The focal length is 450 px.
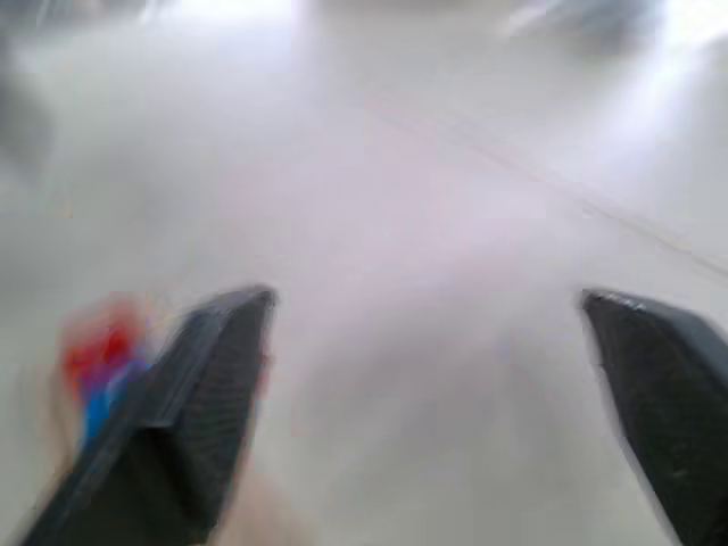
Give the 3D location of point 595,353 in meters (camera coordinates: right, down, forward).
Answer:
(0.072, 0.024, 0.135)

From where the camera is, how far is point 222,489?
70 millimetres

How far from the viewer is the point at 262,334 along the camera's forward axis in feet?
0.310

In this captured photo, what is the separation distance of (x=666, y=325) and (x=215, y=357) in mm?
73

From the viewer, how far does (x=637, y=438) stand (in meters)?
0.079

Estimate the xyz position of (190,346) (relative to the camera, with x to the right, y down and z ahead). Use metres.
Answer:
(-0.025, 0.011, 0.067)

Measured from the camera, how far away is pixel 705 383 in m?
0.063

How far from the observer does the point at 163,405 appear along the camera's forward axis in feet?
0.190

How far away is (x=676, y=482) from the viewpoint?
69 mm

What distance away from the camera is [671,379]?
70 mm

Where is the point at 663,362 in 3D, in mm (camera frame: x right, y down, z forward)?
(49, 14, 72)

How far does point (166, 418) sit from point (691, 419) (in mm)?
74

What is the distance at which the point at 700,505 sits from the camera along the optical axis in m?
0.064

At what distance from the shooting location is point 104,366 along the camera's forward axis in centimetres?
17.8

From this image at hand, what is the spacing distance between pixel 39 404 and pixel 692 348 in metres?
0.211
